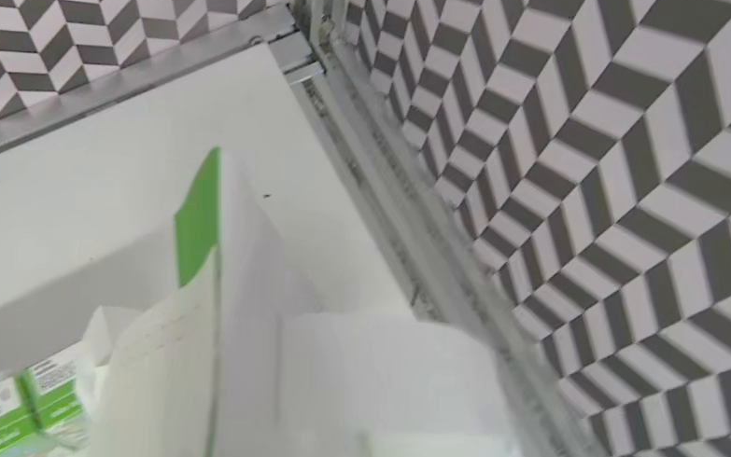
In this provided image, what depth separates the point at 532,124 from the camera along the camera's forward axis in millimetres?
352

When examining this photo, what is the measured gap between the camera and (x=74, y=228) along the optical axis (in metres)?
0.376

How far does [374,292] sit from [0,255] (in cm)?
23.9

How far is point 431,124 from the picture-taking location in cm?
43.3

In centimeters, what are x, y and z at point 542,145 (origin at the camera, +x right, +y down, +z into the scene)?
(8.4, -3.9, 35.1)

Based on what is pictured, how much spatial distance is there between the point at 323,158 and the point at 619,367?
0.201 metres

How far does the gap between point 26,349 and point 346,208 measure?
22.0 cm

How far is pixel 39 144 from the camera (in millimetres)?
393

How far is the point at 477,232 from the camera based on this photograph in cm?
43.8

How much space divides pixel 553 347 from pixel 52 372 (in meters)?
0.287

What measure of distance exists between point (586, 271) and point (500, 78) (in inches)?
4.03

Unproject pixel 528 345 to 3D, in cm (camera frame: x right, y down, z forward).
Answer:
(9.4, 6.8, 42.9)

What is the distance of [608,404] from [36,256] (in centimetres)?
34.0

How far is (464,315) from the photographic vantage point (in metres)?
0.430

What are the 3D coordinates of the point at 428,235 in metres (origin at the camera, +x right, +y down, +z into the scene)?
(0.038, 0.005, 0.447)

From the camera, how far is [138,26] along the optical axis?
382 mm

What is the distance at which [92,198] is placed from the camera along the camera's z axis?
38.7cm

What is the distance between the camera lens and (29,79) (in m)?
0.364
